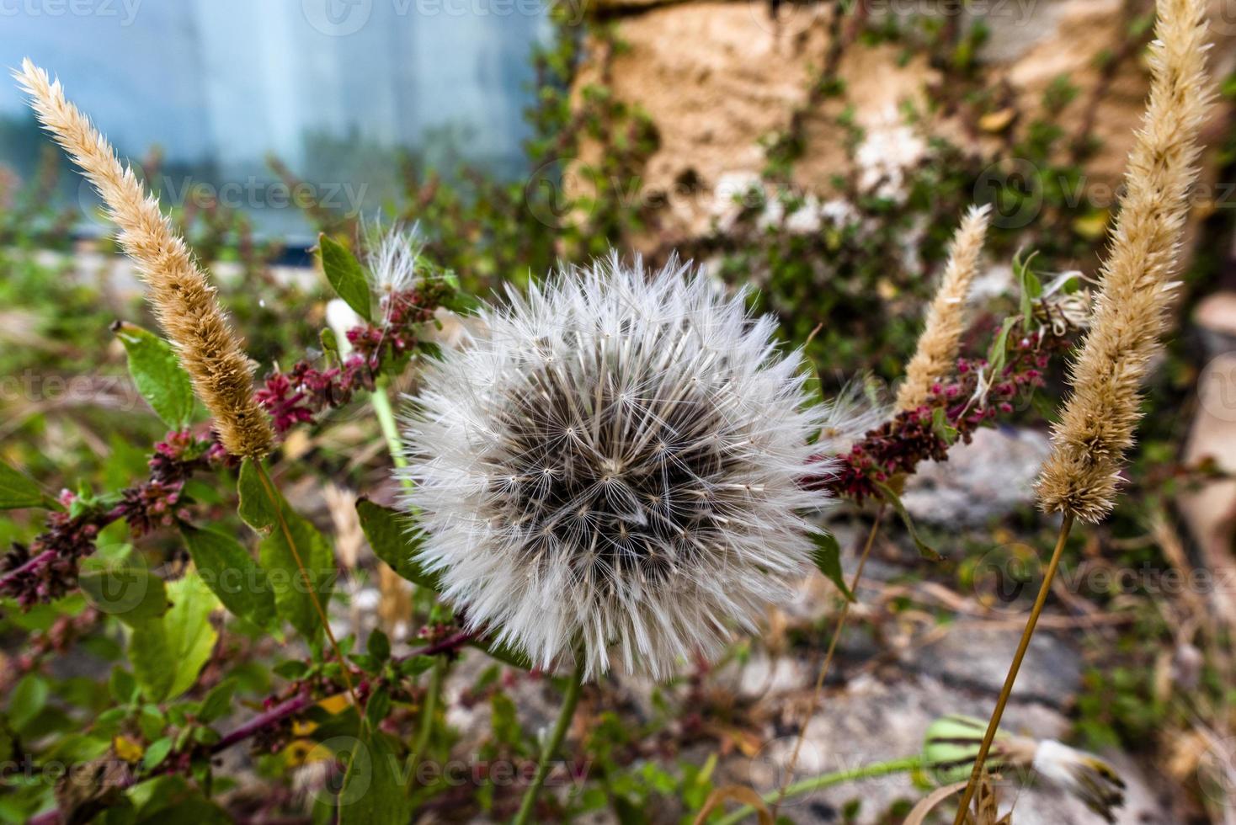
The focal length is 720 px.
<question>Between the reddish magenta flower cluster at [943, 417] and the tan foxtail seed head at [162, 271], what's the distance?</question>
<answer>Roughly 9.0 cm in a straight line.</answer>
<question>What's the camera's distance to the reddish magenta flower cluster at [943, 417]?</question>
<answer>Roughly 8.7 cm.</answer>
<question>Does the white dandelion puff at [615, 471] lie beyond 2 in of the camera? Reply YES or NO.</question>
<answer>YES</answer>
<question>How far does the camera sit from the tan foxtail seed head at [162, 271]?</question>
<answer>That's 7.7 cm.</answer>
